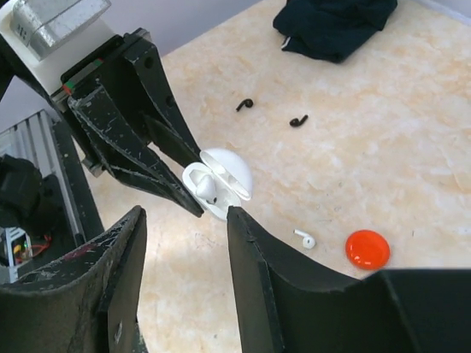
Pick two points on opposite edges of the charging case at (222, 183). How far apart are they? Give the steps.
Real size ≈ 4.3 cm
Endpoints: (200, 157), (240, 203)
Size in pixels = sqrt((240 - 200)^2 + (203 - 157)^2) = 61 px
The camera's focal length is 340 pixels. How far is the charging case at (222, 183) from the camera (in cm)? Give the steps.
Depth = focal length * real size / size in pixels = 340 * 4.3 / 61 = 24.0 cm
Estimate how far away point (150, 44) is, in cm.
21.2
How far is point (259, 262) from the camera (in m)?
0.084
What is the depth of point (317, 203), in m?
0.466
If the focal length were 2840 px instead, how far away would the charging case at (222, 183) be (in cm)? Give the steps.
Depth = focal length * real size / size in pixels = 2840 * 4.3 / 61 = 200.2 cm
